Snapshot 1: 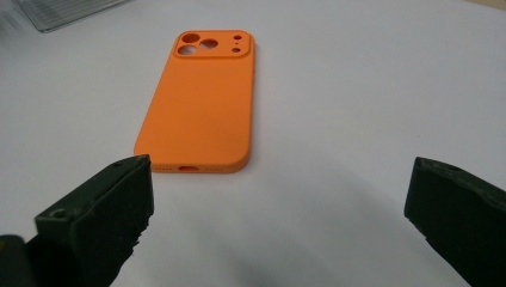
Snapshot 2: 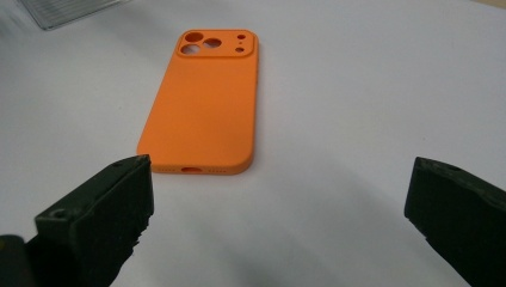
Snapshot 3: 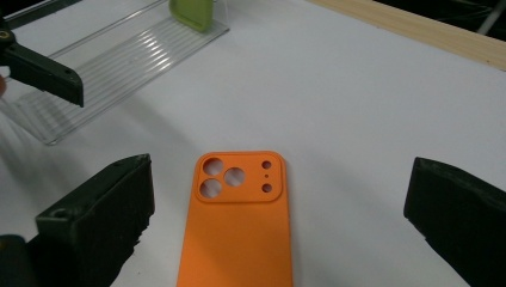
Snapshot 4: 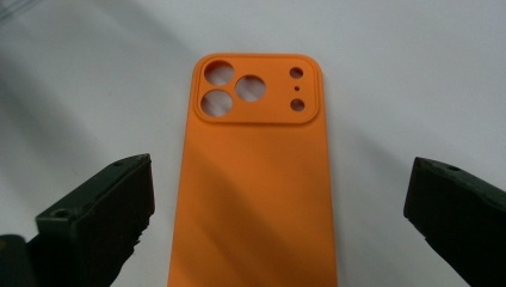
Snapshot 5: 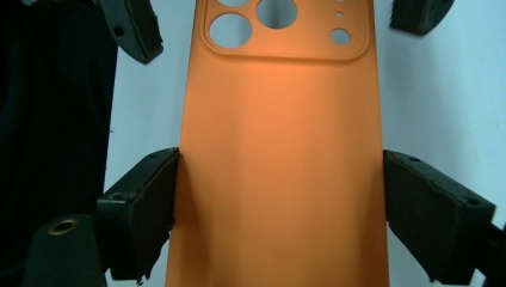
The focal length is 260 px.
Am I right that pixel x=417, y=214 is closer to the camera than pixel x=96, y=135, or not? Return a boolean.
True
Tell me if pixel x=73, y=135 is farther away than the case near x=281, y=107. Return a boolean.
True
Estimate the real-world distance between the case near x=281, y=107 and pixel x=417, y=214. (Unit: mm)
49 mm.
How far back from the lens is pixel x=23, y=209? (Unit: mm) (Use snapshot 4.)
135 mm.
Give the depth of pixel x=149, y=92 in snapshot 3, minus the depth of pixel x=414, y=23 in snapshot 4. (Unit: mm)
113 mm.
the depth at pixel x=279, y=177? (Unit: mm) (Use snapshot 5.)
81 mm.
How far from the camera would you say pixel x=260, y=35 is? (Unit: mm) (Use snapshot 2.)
263 mm.
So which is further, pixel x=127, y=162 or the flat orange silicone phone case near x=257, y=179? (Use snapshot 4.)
The flat orange silicone phone case near x=257, y=179.
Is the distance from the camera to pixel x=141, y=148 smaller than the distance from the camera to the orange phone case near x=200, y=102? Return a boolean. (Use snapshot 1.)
True
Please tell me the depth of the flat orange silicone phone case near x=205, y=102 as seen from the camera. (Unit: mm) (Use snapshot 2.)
188 mm.
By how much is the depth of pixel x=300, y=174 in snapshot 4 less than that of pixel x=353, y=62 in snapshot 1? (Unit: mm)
107 mm.
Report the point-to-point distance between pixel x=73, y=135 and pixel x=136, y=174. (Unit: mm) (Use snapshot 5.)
238 mm.
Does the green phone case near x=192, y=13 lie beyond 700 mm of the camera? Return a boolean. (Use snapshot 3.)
False
